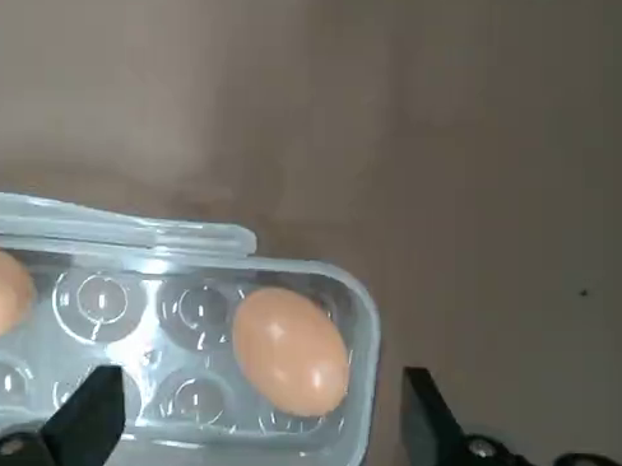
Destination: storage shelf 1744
the depth at pixel <419, 26>? Reply in plain English.

It's 8.2 inches away.

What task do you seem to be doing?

Picking or placing eggs in a tray.

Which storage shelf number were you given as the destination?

The destination is storage shelf 1744.

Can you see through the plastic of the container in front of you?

Yes, the plastic is see-through.

Tell me how far into the scene the end egg at <289, 350> sits, measured from the camera. Reply in plain English.

The camera is 7.7 inches from the end egg at <289, 350>.

Judging from the image, how far is the end egg at <289, 350> from pixel <315, 68>? Reply in plain English.

Best guess: 4.6 inches.

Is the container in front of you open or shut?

The container is open.

